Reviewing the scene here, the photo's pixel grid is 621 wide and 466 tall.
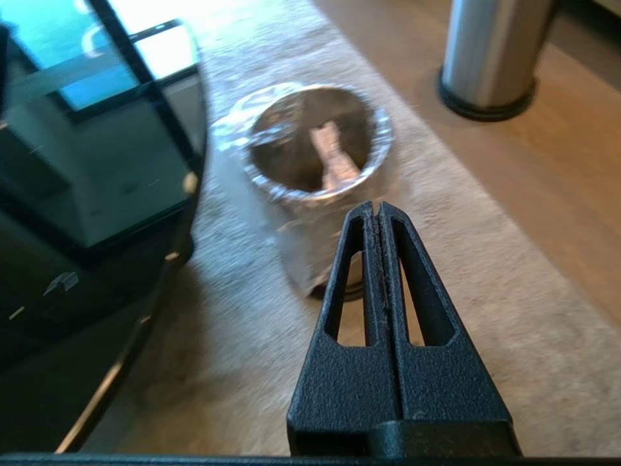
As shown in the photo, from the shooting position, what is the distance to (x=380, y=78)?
40.72 inches

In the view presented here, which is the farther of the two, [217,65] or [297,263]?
[217,65]

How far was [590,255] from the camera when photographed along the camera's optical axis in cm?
72.2

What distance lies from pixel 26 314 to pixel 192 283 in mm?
469

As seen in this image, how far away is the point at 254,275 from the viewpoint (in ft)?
2.620

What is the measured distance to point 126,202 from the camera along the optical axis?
382 mm

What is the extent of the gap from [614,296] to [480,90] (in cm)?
48.4

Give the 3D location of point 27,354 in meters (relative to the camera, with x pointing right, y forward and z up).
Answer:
(-0.208, 0.323, -0.090)

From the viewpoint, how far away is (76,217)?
38.5 centimetres

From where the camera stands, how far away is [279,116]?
0.586 m

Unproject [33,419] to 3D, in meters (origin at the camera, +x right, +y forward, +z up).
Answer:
(-0.187, 0.295, -0.126)

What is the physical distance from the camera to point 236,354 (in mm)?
724

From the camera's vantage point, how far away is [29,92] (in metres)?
0.487

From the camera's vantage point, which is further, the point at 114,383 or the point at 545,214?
the point at 545,214

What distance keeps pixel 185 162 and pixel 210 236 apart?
484mm

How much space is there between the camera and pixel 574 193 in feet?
2.601

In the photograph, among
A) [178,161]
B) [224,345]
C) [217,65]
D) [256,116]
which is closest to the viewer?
[178,161]

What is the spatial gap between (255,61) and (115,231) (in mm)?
890

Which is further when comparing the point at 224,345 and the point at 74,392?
the point at 224,345

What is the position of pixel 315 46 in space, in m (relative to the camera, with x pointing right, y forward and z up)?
(0.015, 1.131, 0.494)

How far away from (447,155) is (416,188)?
11.8 cm

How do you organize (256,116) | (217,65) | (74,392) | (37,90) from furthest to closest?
1. (217,65)
2. (256,116)
3. (37,90)
4. (74,392)

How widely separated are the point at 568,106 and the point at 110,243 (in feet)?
3.177
